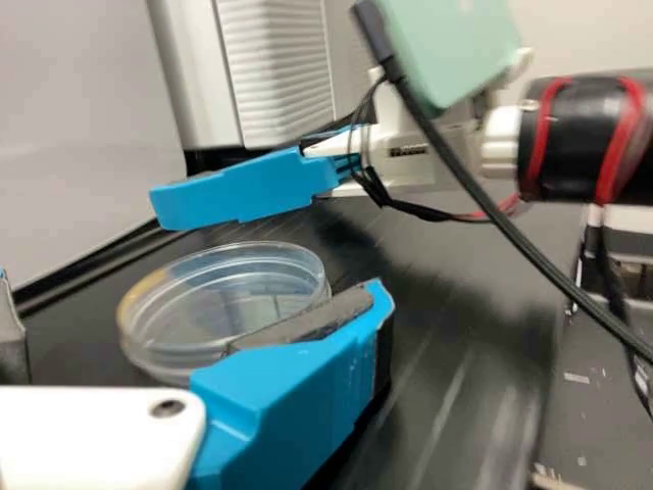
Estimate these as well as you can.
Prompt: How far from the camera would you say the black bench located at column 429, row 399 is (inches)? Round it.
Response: 6 in

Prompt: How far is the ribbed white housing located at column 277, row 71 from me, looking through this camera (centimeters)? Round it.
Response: 41 cm

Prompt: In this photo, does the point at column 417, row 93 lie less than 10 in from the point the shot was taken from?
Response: yes

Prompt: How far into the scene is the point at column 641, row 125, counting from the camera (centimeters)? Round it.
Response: 16 cm

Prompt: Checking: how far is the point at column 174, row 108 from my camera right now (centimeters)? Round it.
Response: 43 cm

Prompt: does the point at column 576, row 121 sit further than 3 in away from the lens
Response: yes

